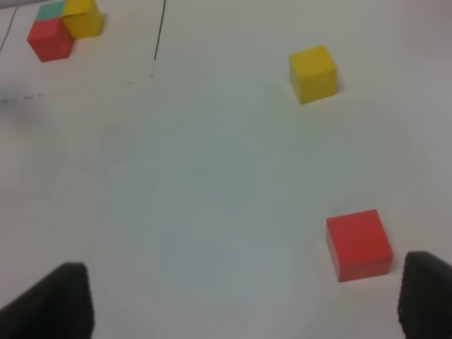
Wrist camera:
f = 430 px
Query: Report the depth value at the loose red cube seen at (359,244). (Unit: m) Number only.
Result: 0.309
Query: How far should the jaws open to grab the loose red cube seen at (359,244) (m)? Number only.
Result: 0.042
